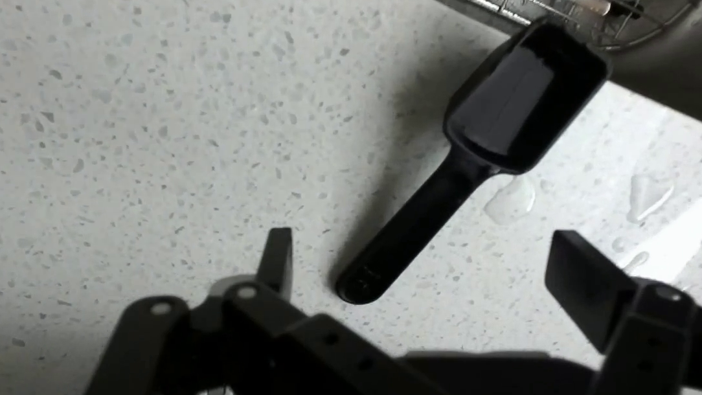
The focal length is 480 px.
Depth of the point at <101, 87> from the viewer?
About 17.6 cm.
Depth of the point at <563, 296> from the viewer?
About 15.3 cm.
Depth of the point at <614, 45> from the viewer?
About 43.3 cm.
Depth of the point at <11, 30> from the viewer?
About 16.3 cm.
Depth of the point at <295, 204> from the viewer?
About 21.1 cm.
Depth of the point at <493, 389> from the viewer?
About 8.8 cm.
